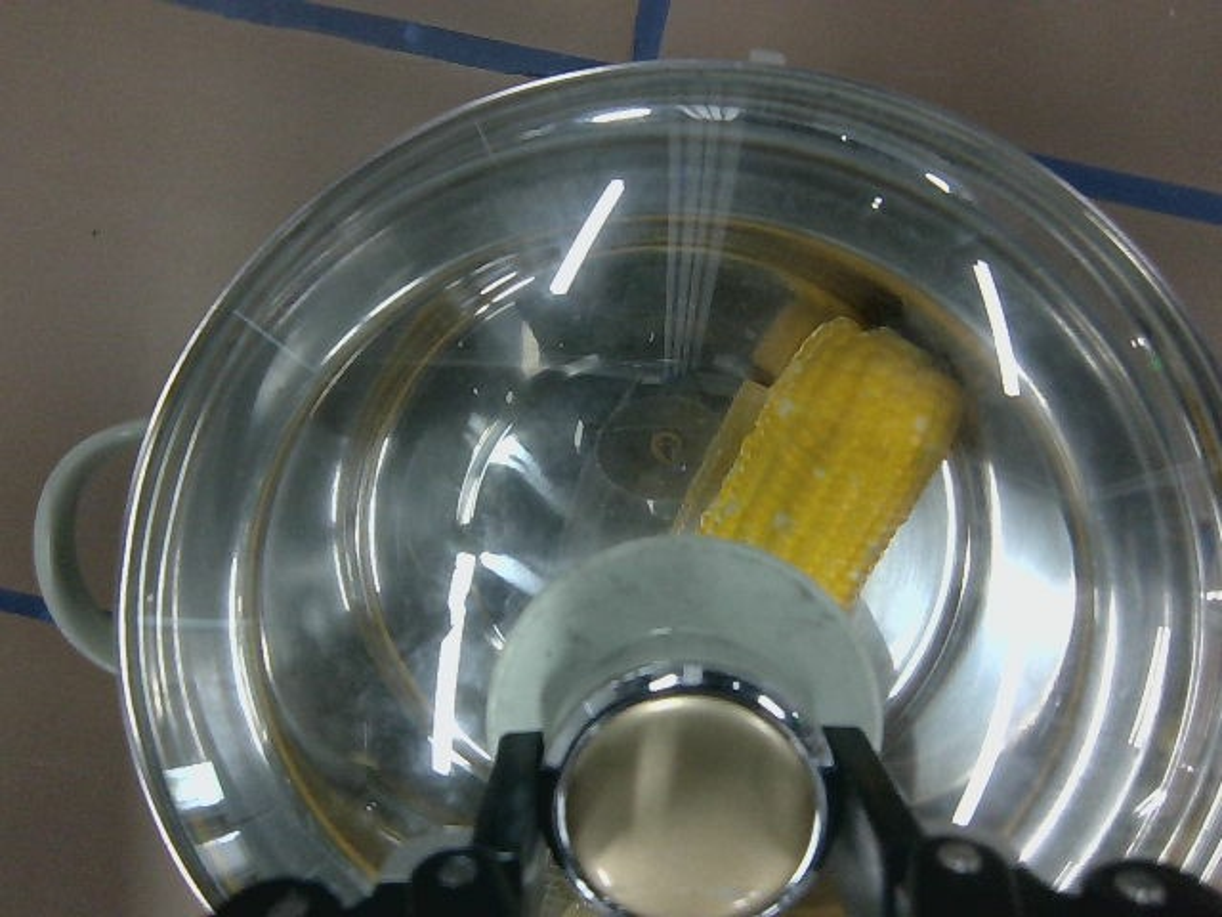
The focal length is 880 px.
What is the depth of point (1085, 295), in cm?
18.0
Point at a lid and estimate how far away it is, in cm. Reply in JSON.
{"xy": [342, 476], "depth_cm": 23.9}
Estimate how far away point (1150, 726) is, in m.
0.208
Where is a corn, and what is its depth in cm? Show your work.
Pixel: (841, 461)
Edge pixels: (758, 411), (917, 497)
Size in the image = sqrt((917 - 758)**2 + (497 - 411)**2) = 181 px
Actual size ~ 4.9 cm
Distance from the camera = focal length * actual size / size in the image = 880 * 4.9 / 181 = 23.8 cm
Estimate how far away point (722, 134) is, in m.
0.182
